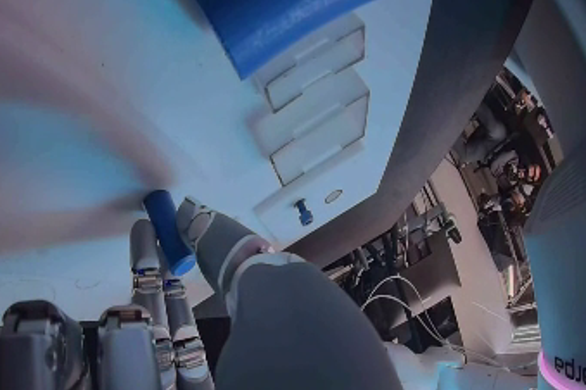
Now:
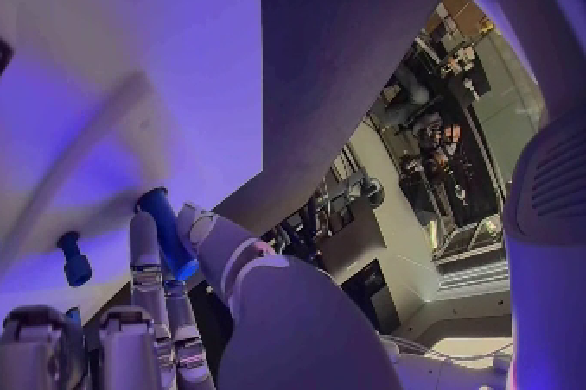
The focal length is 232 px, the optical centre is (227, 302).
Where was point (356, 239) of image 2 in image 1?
[432, 273]
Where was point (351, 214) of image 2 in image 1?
[428, 248]
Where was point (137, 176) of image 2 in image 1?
[335, 181]
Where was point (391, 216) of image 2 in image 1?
[468, 257]
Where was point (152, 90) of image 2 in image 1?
[357, 147]
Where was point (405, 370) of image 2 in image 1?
[467, 376]
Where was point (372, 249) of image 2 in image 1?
[446, 286]
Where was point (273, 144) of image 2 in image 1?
[385, 177]
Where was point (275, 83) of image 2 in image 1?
[395, 146]
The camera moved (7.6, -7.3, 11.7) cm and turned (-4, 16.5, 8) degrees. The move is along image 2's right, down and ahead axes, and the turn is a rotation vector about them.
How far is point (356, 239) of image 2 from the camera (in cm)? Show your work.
Same point in image 1: (432, 273)
Lens distortion: too large to triangulate
Depth by eye ≈ 136.5 cm
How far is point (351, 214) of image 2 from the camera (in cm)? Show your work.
Same point in image 1: (428, 248)
Lens distortion: too large to triangulate
Depth by eye ≈ 136.0 cm
